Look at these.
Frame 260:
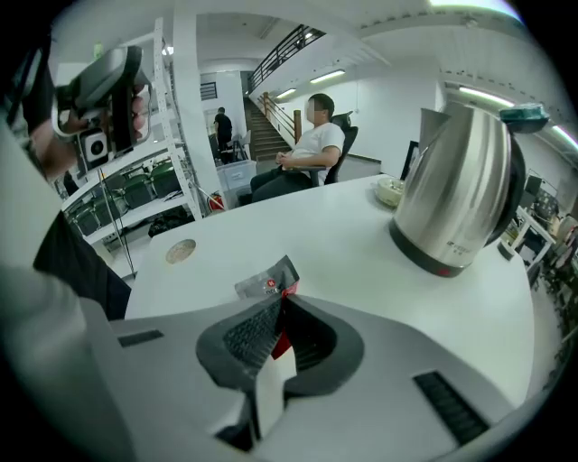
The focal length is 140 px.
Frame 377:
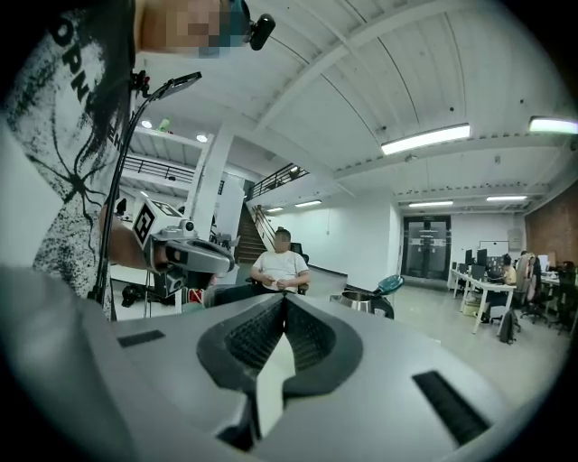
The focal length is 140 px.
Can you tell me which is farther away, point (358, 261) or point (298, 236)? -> Point (298, 236)
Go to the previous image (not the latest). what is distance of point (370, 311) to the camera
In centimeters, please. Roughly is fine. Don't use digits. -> Eleven centimetres
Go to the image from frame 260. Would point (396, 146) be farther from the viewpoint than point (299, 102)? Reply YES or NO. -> NO
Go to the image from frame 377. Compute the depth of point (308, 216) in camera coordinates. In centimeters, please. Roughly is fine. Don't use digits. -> Five hundred twenty-eight centimetres
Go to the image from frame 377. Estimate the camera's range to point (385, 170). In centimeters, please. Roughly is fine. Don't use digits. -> Two hundred fifty centimetres
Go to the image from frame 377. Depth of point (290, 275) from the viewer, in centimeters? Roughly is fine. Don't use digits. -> One hundred forty-one centimetres
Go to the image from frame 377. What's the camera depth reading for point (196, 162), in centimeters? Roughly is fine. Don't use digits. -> One hundred thirty-four centimetres
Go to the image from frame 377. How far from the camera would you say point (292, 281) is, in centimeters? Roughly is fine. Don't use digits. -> One hundred twenty-seven centimetres
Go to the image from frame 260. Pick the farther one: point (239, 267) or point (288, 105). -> Point (288, 105)
